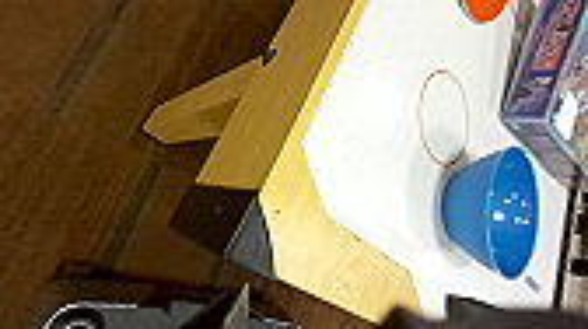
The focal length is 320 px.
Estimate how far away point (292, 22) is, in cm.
34.6
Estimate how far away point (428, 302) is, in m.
0.421
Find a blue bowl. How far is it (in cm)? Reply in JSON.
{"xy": [505, 197], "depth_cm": 44.6}
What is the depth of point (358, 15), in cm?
29.2
